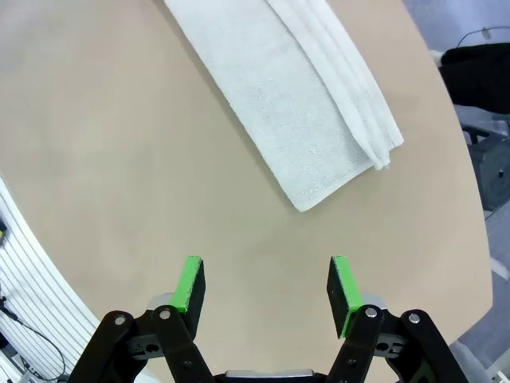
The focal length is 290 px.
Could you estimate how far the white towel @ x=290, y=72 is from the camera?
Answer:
The camera is 301 millimetres from the white towel @ x=290, y=72.
